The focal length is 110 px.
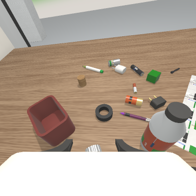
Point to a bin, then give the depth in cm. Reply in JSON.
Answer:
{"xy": [49, 119], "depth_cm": 35.9}

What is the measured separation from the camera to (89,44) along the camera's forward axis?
2.297 feet

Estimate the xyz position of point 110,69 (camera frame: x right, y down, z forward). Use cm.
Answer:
(5.3, -13.2, 50.8)

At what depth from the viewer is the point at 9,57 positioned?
2.355ft

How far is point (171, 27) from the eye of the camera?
2.140 metres

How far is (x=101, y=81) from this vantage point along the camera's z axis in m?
0.460

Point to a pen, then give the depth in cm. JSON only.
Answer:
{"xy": [136, 116], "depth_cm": 33.0}

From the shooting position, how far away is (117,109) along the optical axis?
0.363 metres

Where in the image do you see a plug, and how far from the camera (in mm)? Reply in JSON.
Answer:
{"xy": [157, 102], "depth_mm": 336}

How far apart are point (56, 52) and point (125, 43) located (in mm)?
424

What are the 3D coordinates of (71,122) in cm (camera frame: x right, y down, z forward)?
(-7.5, 6.8, 29.9)

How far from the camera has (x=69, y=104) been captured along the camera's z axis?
397 millimetres

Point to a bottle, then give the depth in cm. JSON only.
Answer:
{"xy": [166, 127], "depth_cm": 18.5}

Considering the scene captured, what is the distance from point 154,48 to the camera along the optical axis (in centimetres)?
58.2

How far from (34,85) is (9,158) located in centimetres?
48.8

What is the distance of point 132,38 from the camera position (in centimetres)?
68.4

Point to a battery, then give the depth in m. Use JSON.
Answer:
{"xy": [134, 100], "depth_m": 0.351}

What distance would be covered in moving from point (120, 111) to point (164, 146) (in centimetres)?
15.8
